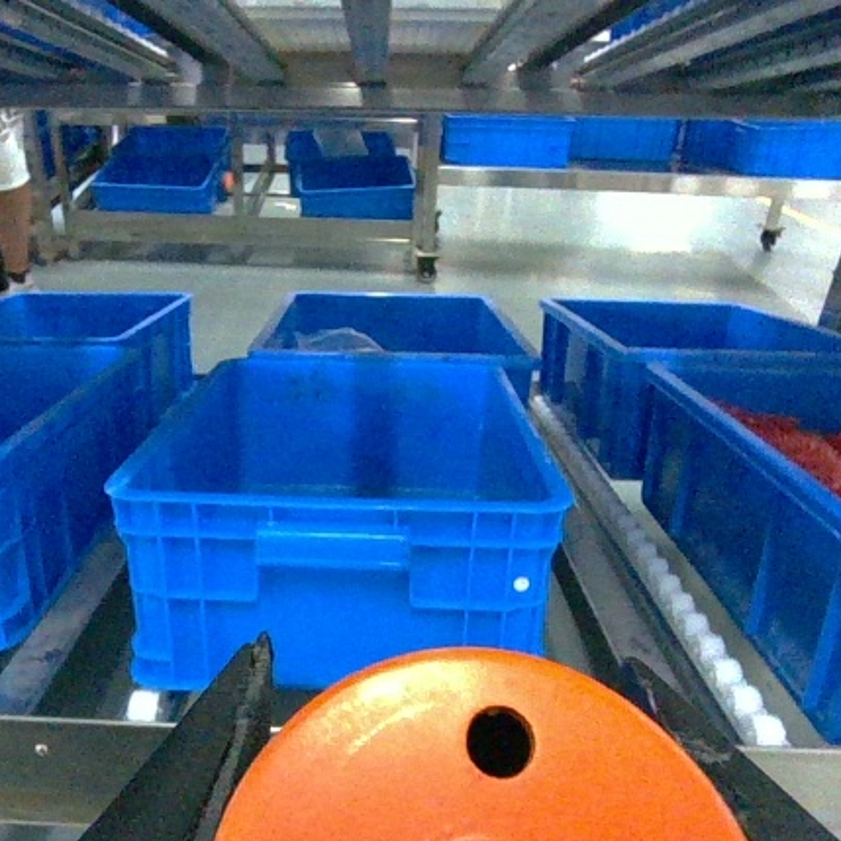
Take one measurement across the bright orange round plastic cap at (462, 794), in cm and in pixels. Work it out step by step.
Actual span: about 4.0 cm
Edge pixels: (236, 794), (716, 794)
Apparent span = 716 - 236 = 480 px
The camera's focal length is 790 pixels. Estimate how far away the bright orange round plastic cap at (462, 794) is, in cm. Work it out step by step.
Distance = focal length * actual span / apparent span = 790 * 4.0 / 480 = 6.6 cm
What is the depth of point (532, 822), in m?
0.063
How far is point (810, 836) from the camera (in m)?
0.070
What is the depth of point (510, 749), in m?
0.067
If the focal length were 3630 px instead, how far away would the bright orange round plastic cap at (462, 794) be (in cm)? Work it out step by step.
Distance = focal length * actual span / apparent span = 3630 * 4.0 / 480 = 30.2 cm
